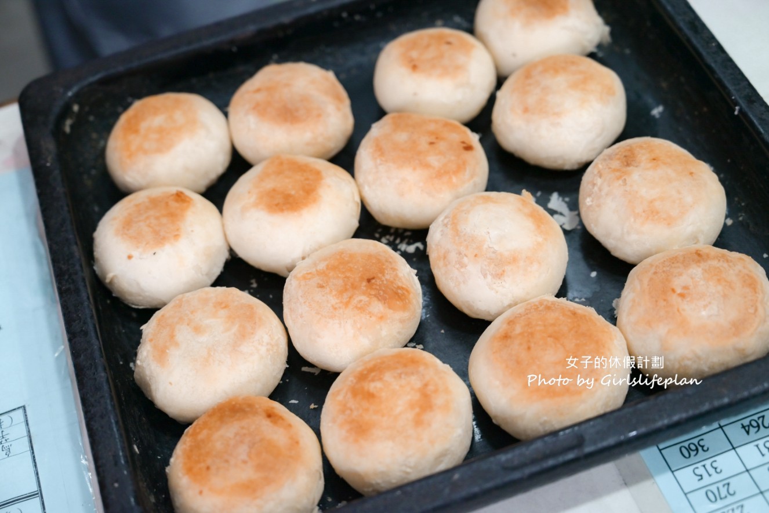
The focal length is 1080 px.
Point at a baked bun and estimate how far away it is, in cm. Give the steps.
Location: (547, 359)
Edges: (471, 382), (626, 352)
Size in pixels = √((626 - 471)² + (382 - 352)²) = 158 px
Physical size ≈ 6.4 cm
Distance = focal length · physical size / size in pixels = 1080 · 6.4 / 158 = 43.7 cm
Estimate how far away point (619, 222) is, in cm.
48.6
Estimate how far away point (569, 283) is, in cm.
50.1
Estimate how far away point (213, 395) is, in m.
0.457
